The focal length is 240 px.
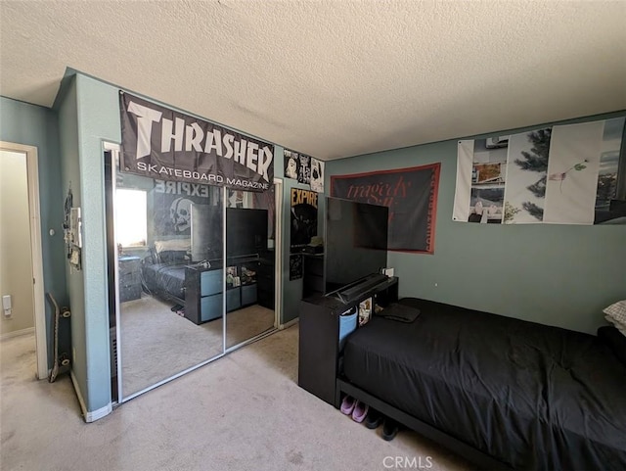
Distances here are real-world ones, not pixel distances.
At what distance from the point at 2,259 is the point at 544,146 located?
5.93m

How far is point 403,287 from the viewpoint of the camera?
3.16 m

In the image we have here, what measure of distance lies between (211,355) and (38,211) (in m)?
2.08

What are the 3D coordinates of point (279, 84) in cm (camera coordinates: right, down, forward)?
(-24, -107, 172)

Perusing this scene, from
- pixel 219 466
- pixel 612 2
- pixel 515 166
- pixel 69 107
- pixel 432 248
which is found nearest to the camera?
pixel 612 2

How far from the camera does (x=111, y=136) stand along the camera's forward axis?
1.78 metres

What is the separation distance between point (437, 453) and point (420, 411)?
351 millimetres

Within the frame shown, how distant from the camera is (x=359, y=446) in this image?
1.62 meters

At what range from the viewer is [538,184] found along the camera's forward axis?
7.60 feet

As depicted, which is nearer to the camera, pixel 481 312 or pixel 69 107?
pixel 69 107

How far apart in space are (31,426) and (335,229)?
8.60ft

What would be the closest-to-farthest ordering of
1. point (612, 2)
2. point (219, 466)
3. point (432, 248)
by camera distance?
point (612, 2)
point (219, 466)
point (432, 248)

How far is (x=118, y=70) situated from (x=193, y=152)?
73 centimetres

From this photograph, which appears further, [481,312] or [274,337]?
[274,337]

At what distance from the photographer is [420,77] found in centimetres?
162

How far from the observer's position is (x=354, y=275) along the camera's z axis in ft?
7.82

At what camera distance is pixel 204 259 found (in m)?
2.89

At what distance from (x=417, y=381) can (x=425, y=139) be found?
2472 mm

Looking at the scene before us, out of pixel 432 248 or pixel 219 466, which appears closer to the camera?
pixel 219 466

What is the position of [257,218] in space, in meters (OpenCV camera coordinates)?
(-0.75, -0.23, 3.28)

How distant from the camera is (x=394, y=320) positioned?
86.1 inches

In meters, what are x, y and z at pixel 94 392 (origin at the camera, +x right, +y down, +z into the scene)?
(-1.60, 1.14, 1.77)

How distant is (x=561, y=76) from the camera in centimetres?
157
